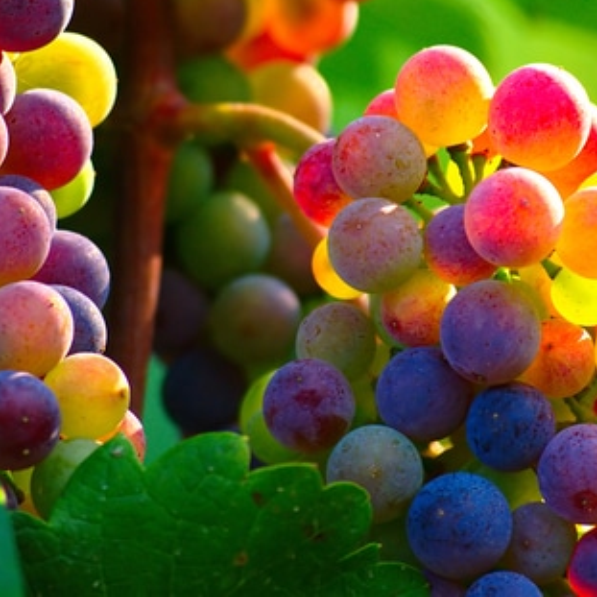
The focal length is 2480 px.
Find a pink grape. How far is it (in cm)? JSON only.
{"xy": [0, 235], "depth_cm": 33.3}
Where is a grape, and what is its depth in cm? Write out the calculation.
Pixel: (459, 525)
Edge pixels: (438, 574), (478, 477)
Apparent span = √((478 − 438)² + (574 − 477)²) = 105 px
Physical span ≈ 1.4 cm
Distance = focal length × physical span / apparent span = 2480 × 1.4 / 105 = 33.1 cm
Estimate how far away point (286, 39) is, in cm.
44.7
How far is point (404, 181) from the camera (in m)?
0.353
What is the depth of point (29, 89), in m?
0.358
